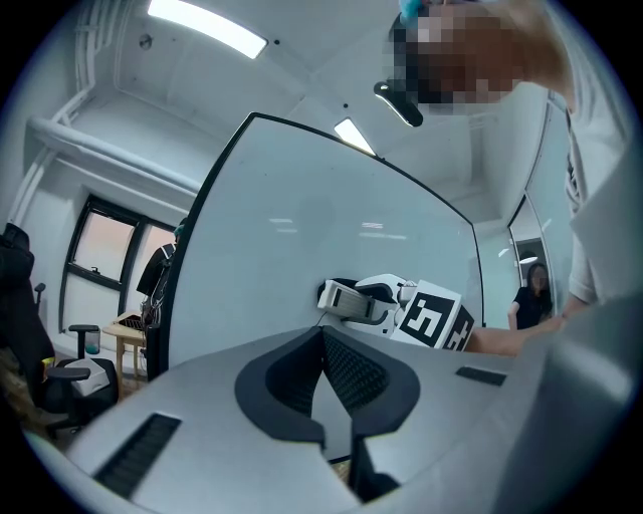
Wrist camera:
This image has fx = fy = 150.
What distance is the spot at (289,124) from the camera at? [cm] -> 34.9 centimeters.
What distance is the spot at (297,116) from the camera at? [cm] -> 137.0 centimeters.
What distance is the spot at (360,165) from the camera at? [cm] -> 40.3 centimeters.
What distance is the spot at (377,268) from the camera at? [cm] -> 33.7 centimeters.
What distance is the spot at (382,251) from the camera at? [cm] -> 35.4 centimeters.
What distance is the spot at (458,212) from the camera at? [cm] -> 63.1 centimeters.
